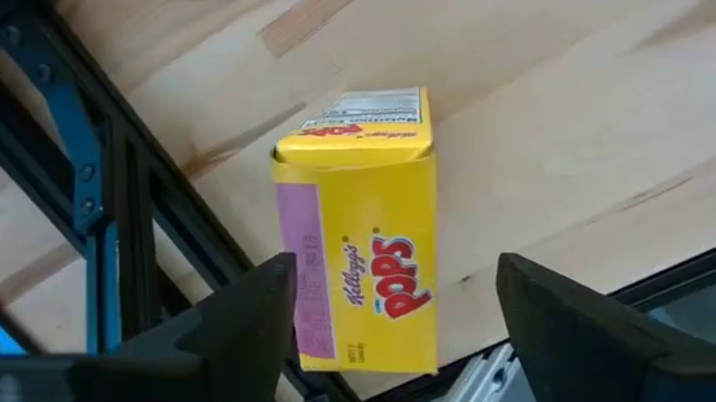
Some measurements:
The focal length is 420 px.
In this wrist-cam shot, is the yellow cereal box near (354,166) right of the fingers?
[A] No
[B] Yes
[A] No
